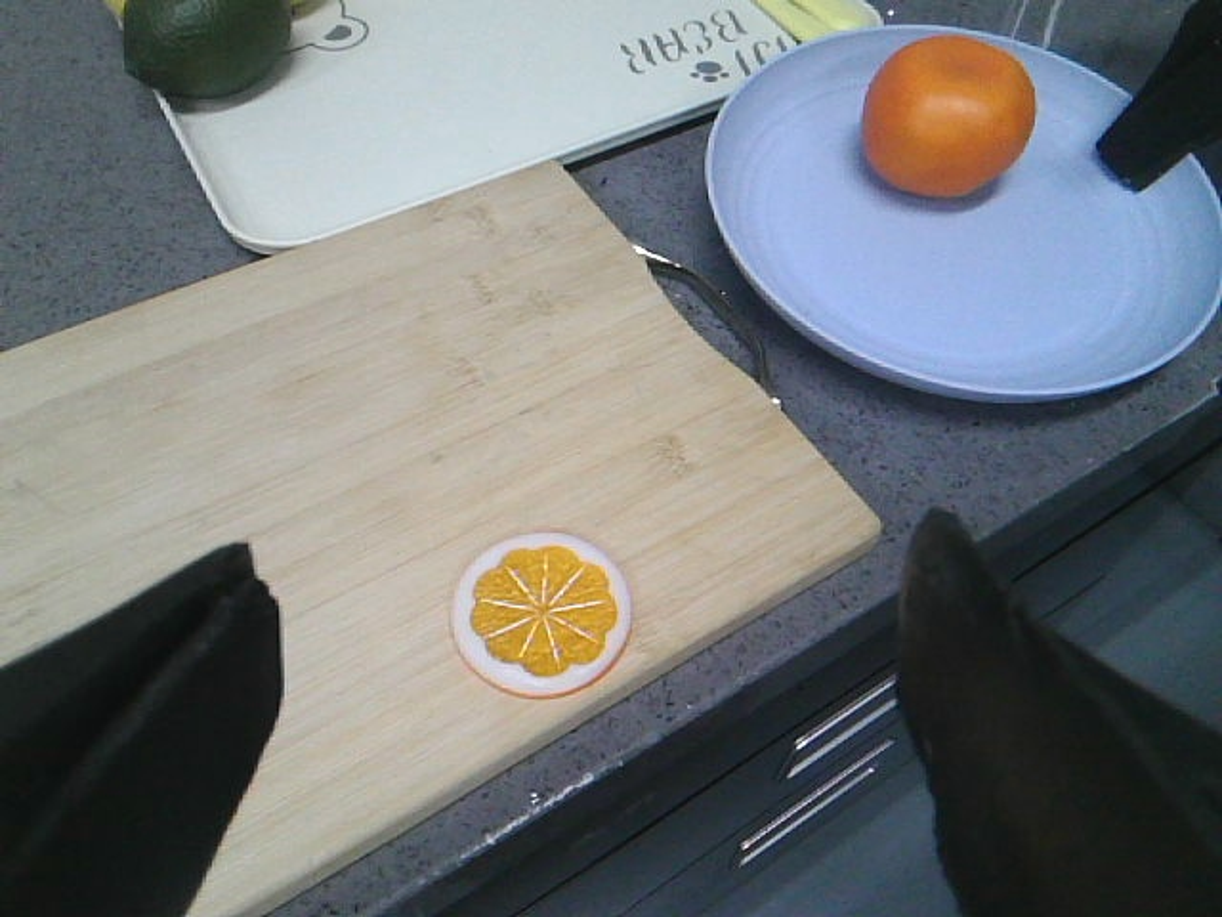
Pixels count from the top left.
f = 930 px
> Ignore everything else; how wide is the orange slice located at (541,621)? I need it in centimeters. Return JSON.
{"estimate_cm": 5.7}
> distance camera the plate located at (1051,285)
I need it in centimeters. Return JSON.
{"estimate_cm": 42.3}
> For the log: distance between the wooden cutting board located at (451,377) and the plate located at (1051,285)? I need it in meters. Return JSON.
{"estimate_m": 0.269}
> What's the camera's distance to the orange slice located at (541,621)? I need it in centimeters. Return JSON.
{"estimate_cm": 30.3}
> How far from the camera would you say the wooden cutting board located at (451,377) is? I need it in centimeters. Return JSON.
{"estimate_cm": 36.7}
